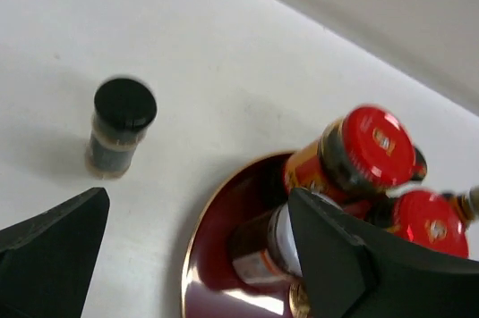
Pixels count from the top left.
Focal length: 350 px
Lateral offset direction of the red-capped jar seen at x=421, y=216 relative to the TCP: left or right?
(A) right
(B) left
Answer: A
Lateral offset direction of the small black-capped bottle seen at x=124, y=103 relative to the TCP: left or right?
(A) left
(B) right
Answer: A
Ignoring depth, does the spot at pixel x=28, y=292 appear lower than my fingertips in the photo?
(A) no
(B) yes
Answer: B
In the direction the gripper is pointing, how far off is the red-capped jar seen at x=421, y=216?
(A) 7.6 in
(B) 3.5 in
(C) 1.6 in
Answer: C
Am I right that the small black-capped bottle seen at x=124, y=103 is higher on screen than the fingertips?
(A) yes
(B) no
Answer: A
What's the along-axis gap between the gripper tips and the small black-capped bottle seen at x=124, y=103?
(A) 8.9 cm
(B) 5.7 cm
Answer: A
